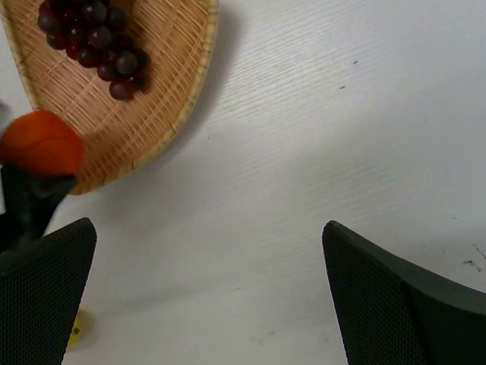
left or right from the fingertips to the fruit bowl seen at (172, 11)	left
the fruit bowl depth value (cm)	34
